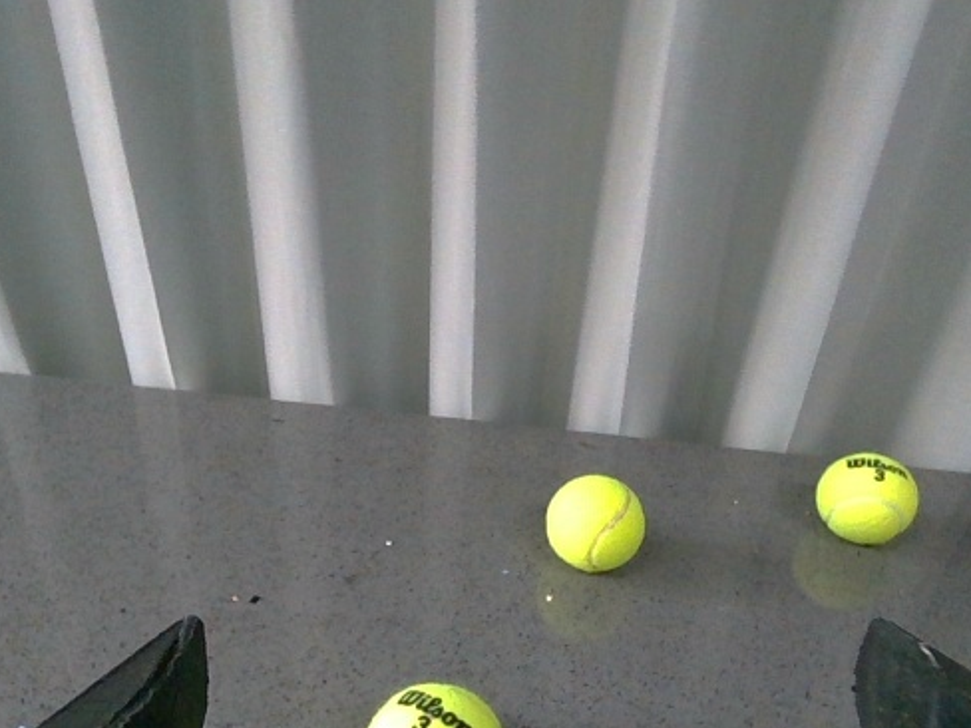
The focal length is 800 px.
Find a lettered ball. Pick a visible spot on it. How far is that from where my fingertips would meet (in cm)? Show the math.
Where the fingertips would meet: at (522, 652), depth ≈ 10.2 cm
Lettered ball: at (866, 492), depth ≈ 57.7 cm
Ahead = object depth - fingertip depth = 57.7 - 10.2 = 47.5 cm
Right of the fingertips ≈ 29.3 cm
Down from the fingertips ≈ -1.6 cm
Distance = √(ahead² + right² + down²) = √(47.5² + 29.3² + (-1.6)²) = 55.8 cm
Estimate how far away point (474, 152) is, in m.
0.615
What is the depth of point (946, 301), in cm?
63.5
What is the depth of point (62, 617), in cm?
49.2
